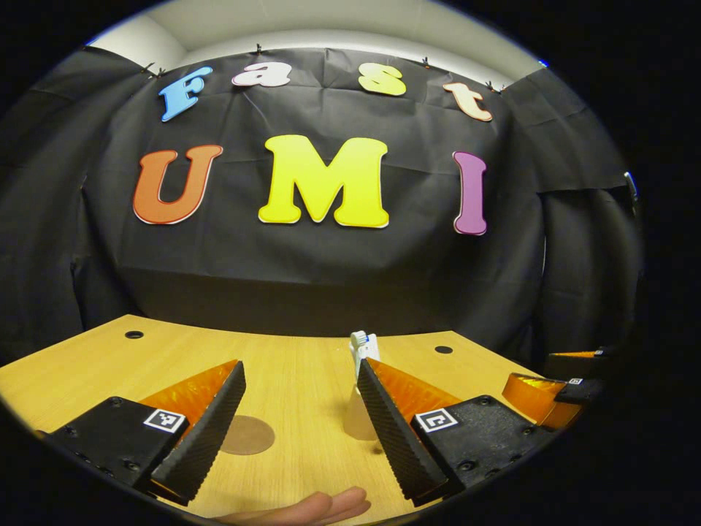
Input: Straight-line distance, the toothbrush at (359, 339) to the point at (324, 231)?
Output: About 38.6 centimeters.
Input: I'm checking: the point at (272, 235) further than 24 centimeters from the camera? Answer yes or no.
Output: Yes.
Input: Tell me which of the point at (389, 232) and the cup at (356, 420) is more distant from the lens.
Output: The more distant is the point at (389, 232).
Input: Which is closer to where the photo was taken from, the point at (250, 155) or the coaster at (247, 435)?
Output: The coaster at (247, 435) is in front.
Input: The toothbrush at (359, 339) — depth?
Output: Approximately 25.3 centimeters.
Input: Is the point at (315, 134) less than 31 centimeters out from the lens? Answer yes or no.
Output: No.
Input: I want to know how far the point at (145, 301) is from the camera.
Output: 45.7 centimeters or so.
